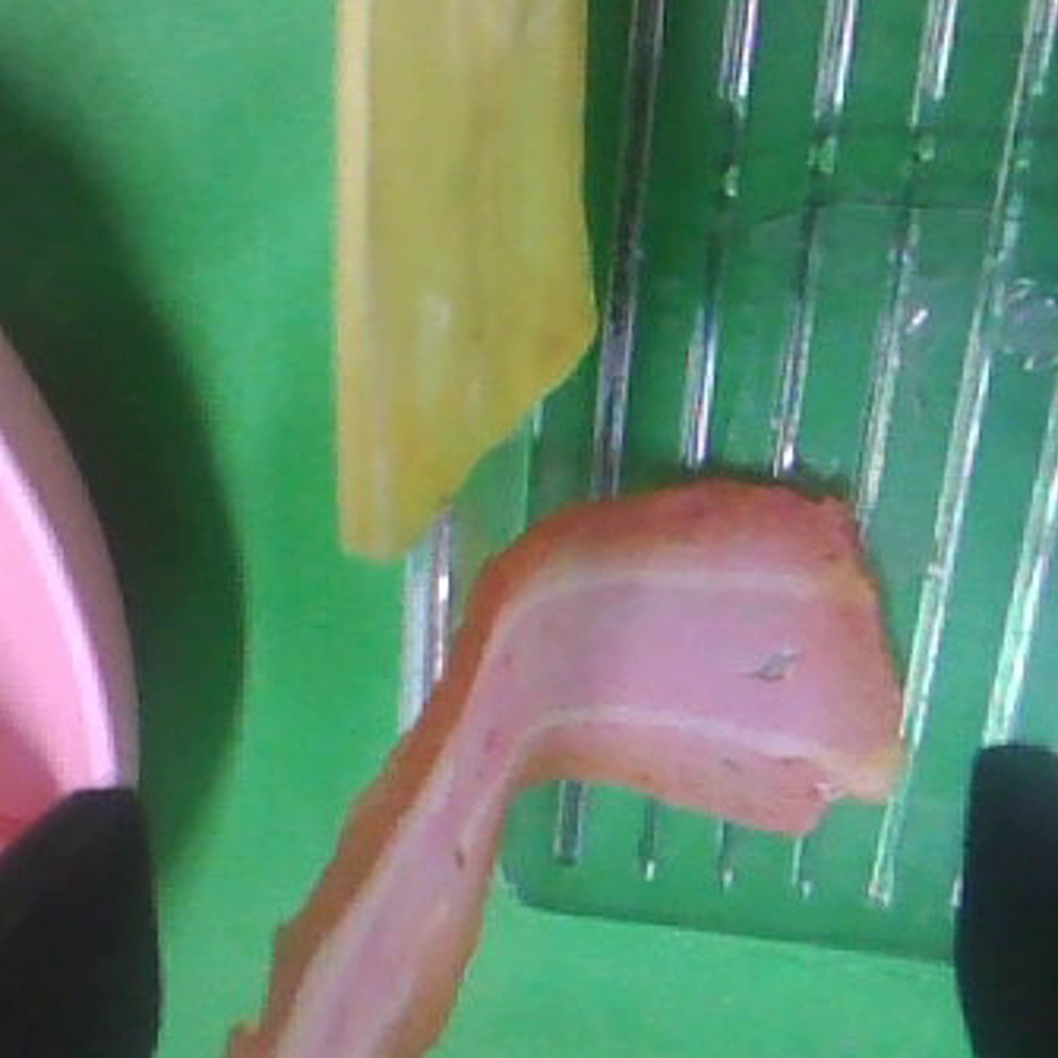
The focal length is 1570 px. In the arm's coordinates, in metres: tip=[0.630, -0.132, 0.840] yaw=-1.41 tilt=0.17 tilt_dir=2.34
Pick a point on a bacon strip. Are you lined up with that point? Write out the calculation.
Bacon strip: pixel (677, 645)
Spot straight below the gripper: (612, 403)
Gap right in the image ~ 0.010 m
Gap up in the image ~ -0.031 m
Image right, in the arm's axes = (cos(yaw), sin(yaw)) = (cos(-1.41), sin(-1.41)) = (0.160, -0.987)
Image up, in the arm's axes = (-sin(yaw), cos(yaw)) = (0.987, 0.160)
Move = gap right * image right + gap up * image up = 0.010 * (0.160, -0.987) + (-0.031) * (0.987, 0.160) = (-0.029, -0.015) m
Goal = tip + move = (0.630, -0.132) + (-0.029, -0.015) = (0.601, -0.147) m
Distance to move = sqrt((-0.029)**2 + (-0.015)**2) = 0.033 m
Lined up (within 0.02 m)? 0.033 >= 0.02, so no
